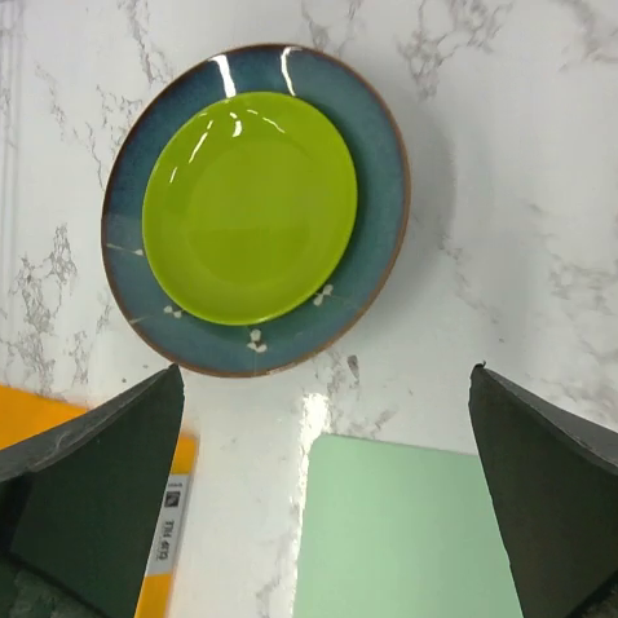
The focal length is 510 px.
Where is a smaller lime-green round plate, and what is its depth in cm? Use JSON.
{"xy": [248, 216], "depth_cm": 34.3}
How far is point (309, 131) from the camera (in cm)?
32.0
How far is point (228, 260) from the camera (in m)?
0.343
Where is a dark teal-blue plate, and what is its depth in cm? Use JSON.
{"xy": [305, 74], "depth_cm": 31.8}
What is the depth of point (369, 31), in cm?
35.6
